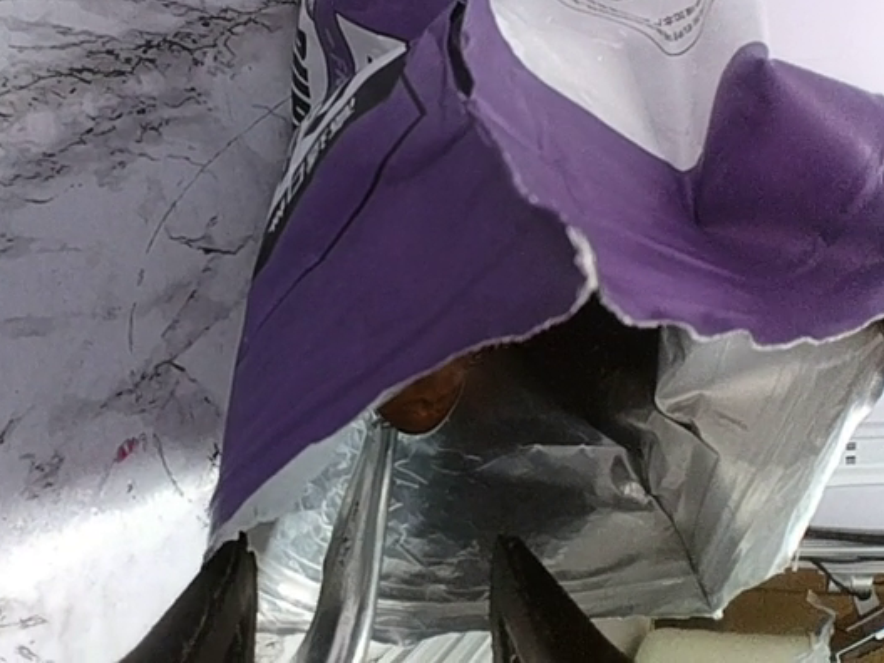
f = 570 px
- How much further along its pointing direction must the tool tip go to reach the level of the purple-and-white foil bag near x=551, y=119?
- approx. 12 mm
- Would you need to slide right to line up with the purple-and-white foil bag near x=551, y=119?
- yes
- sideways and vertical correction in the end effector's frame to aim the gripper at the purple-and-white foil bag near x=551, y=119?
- right 24 mm / up 76 mm
